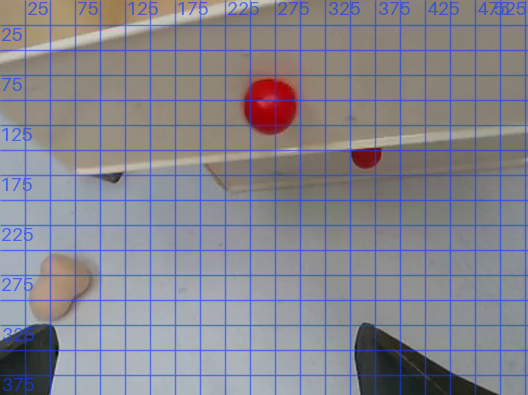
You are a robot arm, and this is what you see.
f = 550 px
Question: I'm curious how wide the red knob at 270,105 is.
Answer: 1.8 cm

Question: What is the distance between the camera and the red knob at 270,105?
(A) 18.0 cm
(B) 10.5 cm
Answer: A

